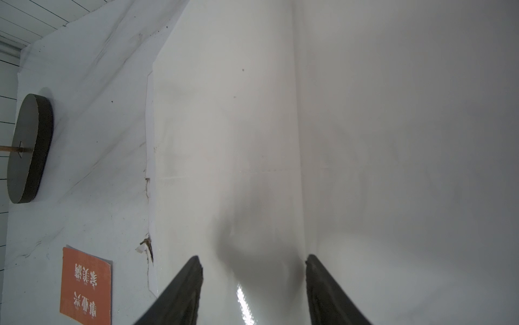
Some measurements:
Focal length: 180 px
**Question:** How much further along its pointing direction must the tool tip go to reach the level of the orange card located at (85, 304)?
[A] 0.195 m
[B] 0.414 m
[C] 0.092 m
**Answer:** [C]

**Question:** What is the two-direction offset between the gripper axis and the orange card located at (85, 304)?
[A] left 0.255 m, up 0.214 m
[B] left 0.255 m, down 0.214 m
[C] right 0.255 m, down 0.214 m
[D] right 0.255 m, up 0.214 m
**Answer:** [B]

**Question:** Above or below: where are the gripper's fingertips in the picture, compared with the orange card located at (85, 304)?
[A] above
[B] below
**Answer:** [A]

